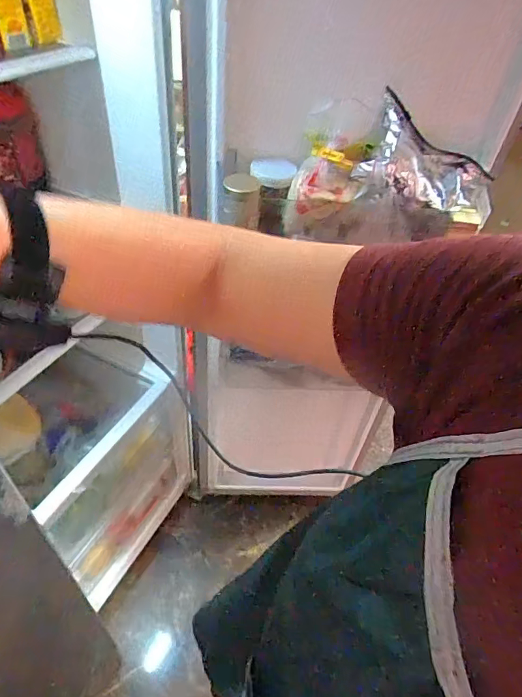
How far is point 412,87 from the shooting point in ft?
2.180

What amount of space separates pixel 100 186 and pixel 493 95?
0.701 meters

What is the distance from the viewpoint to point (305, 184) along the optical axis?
0.646 meters

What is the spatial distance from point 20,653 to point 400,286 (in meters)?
1.341

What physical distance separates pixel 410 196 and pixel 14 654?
53.81 inches

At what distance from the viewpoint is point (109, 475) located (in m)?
1.084

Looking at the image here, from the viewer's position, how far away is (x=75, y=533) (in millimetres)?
1040

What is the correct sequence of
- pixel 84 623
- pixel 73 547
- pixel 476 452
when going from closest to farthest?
pixel 476 452, pixel 73 547, pixel 84 623

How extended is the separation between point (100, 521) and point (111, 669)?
0.413 m

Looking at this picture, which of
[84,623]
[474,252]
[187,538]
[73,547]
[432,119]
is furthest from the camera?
[187,538]

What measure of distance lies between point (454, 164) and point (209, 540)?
4.218 ft

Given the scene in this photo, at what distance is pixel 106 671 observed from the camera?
1.157 metres

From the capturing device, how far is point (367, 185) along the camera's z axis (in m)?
0.649

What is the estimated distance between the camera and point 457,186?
69.0cm

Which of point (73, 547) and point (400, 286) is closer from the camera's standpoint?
point (400, 286)

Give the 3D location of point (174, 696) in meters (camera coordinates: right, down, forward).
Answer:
(-0.225, 0.905, 1.160)

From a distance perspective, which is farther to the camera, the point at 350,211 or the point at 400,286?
the point at 350,211

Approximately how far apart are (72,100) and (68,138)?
0.066m

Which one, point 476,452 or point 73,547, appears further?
point 73,547

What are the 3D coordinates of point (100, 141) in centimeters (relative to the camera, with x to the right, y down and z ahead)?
(-28.3, -36.4, 78.7)

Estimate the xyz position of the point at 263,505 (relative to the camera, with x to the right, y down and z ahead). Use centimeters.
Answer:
(1.0, 54.9, 155.8)

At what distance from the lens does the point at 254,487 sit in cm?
144.3

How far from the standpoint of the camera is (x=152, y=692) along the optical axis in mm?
1156
